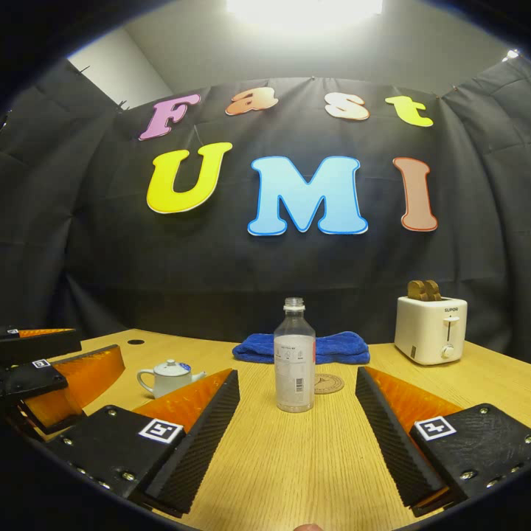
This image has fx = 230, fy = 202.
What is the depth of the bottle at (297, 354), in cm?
30.3
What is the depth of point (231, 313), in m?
0.660
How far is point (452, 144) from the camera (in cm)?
69.2
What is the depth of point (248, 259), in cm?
65.1
